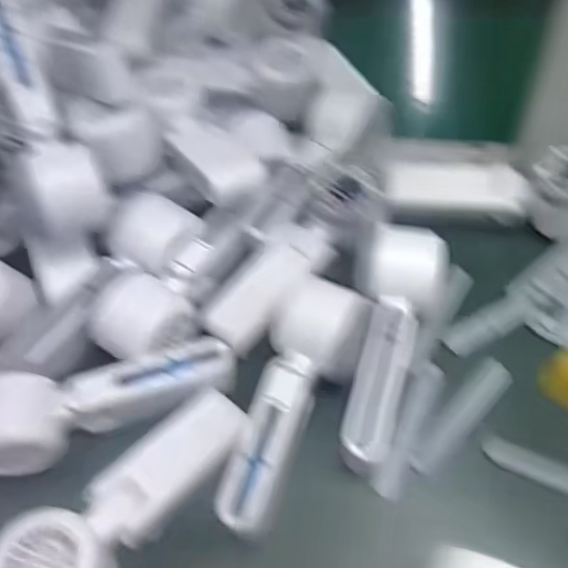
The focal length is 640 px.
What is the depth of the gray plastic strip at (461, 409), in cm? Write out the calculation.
Endpoints: (501, 364), (417, 472)
Physical size ~ 8.8 cm
Size in pixels = sqrt((501 - 417)**2 + (472 - 364)**2) = 137 px
Depth = focal length * physical size / size in pixels = 640 * 8.8 / 137 = 41.1 cm
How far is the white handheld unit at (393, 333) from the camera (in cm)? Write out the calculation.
Endpoints: (407, 226), (369, 473)
Physical size ~ 16.5 cm
Size in pixels = sqrt((407 - 369)**2 + (473 - 226)**2) = 250 px
Depth = focal length * physical size / size in pixels = 640 * 16.5 / 250 = 42.2 cm
